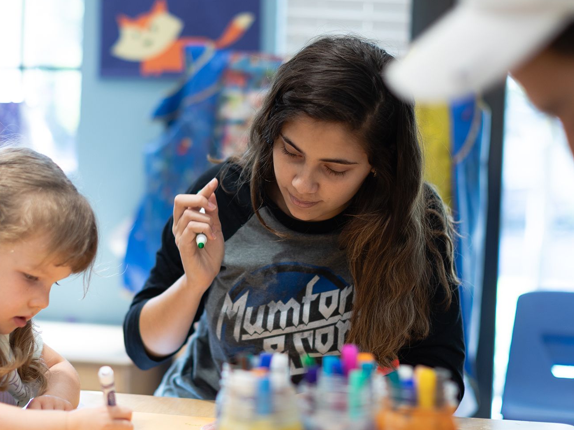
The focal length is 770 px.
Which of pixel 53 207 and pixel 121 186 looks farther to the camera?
pixel 121 186

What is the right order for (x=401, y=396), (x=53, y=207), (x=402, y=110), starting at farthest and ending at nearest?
(x=402, y=110), (x=53, y=207), (x=401, y=396)

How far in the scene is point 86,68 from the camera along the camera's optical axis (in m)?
2.77

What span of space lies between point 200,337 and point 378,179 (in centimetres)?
48

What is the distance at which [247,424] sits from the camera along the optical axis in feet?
2.32

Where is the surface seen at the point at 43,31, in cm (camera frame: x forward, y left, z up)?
(289, 93, 70)

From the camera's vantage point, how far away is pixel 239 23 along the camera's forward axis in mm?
2664

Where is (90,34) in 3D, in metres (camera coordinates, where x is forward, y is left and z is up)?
(2.75, 0.71, 0.65)

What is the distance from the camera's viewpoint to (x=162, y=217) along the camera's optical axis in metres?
2.52

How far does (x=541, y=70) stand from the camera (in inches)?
24.9

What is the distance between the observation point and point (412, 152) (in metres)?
1.43

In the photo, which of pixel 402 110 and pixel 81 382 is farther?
pixel 81 382

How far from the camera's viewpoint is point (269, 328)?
139 cm

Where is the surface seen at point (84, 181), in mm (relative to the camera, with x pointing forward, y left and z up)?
(2754, 733, 121)

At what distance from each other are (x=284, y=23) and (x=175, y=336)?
5.07 feet

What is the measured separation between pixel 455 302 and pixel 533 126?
1.56 meters

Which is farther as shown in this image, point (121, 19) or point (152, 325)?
point (121, 19)

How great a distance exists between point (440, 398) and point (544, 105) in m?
0.28

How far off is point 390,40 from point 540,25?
214 cm

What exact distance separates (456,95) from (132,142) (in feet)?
7.33

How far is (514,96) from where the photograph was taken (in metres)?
2.84

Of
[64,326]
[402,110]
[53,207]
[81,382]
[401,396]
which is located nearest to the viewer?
[401,396]

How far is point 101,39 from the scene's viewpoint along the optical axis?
8.96ft
